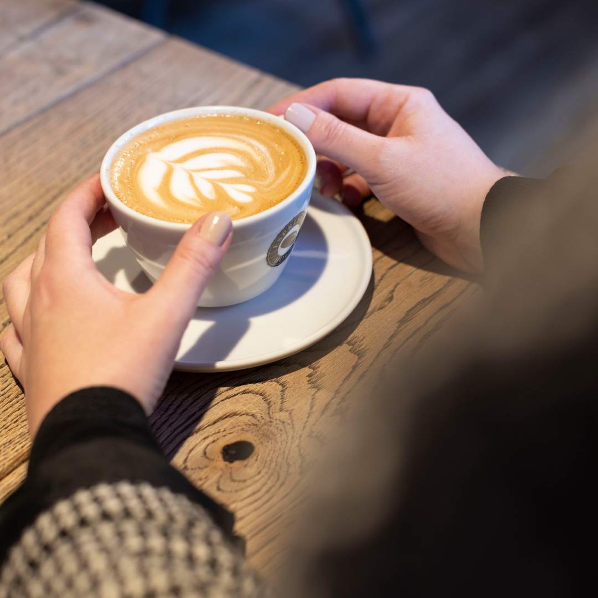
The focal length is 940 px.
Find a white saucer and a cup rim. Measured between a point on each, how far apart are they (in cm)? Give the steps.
White saucer: at (275, 310), depth ~ 46.1 cm
Cup rim: at (200, 112), depth ~ 50.0 cm
Gap across the image ~ 11.3 cm
Depth gap = 50.0 - 46.1 = 3.9 cm
Distance = sqrt(gap across the image**2 + depth gap**2) = sqrt(11.3**2 + 3.9**2) = 12.0 cm
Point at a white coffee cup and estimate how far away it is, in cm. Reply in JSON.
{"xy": [248, 231], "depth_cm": 42.4}
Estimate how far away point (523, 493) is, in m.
0.317
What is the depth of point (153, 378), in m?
0.378
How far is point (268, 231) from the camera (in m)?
0.434
